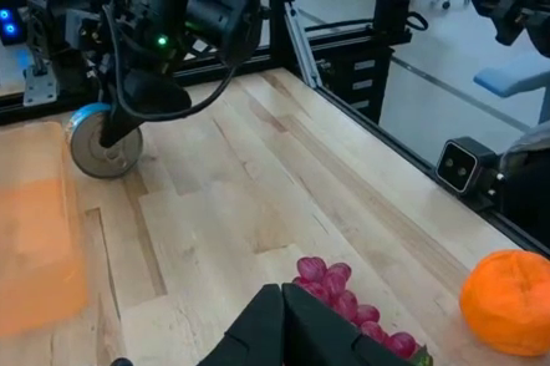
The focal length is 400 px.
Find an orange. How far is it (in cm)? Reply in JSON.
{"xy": [522, 303], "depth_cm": 26.8}
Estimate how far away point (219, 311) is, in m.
0.339
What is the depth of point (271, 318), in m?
0.082
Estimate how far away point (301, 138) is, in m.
0.543
